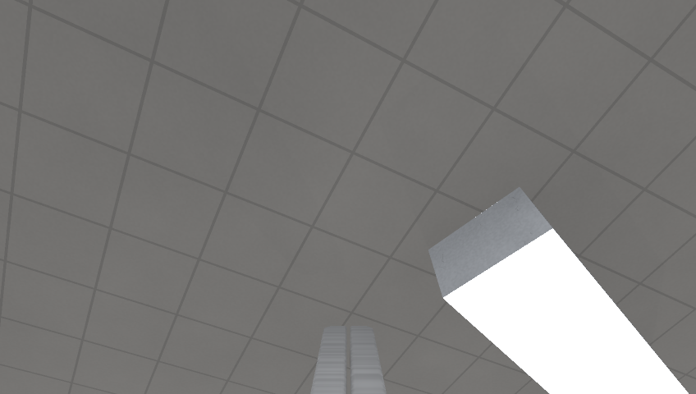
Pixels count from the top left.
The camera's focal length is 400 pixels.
For alignment with the block, the direction of travel is right.
The fingertips lie closer to one of the surface at (404, 194) and the surface at (693, 82): the surface at (404, 194).
The surface at (469, 115) is positioned to the gripper's right.
Measured along the approach axis, the fingertips are short of the surface at (469, 115) by 0.012 m.
From the look of it, the block is 0.103 m from the camera.
